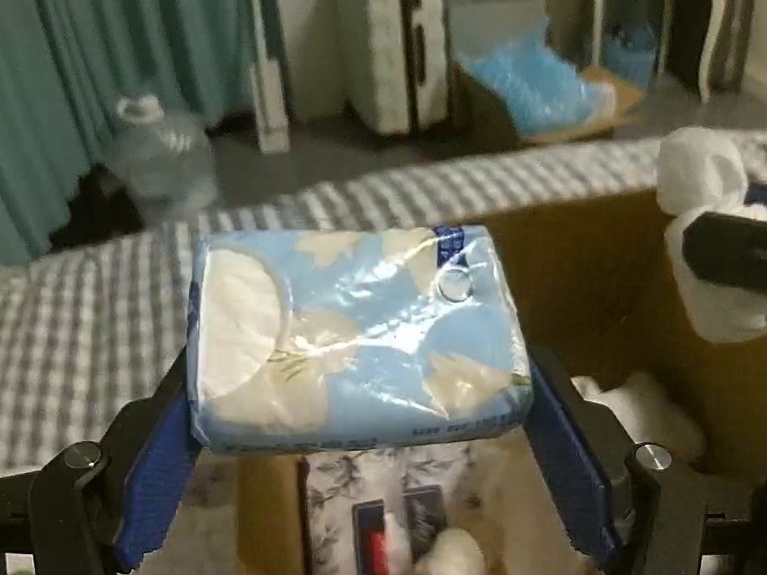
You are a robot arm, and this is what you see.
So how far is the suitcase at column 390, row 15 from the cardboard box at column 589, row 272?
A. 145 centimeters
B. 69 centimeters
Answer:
A
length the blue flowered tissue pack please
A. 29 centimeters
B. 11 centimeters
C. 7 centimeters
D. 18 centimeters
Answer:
C
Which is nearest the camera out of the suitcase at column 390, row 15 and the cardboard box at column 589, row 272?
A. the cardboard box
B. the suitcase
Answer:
A
